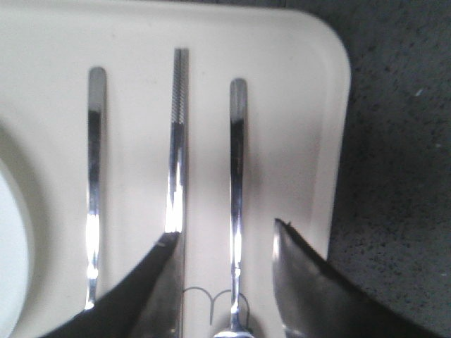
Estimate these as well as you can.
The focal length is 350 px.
Q: fingertip offset to the spoon @ x=238, y=91 in gripper frame? [cm] Tell me briefly. Answer: 0.5 cm right, 3.9 cm up and 10.1 cm forward to reach the spoon @ x=238, y=91.
